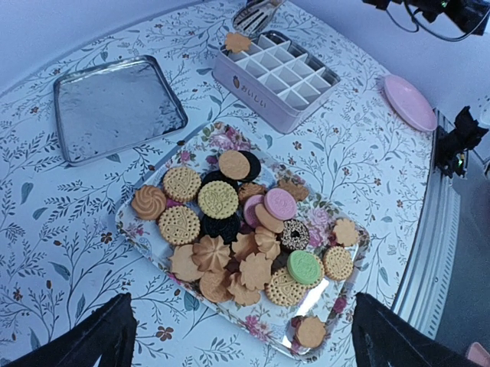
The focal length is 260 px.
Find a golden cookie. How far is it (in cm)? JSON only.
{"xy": [179, 225], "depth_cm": 28.8}
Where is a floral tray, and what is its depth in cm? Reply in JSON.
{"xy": [266, 320], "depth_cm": 27.3}
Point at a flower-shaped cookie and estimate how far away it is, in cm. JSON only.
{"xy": [211, 254], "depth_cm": 26.7}
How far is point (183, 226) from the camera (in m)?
0.29
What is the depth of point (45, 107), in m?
0.32
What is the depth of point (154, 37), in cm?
45.3
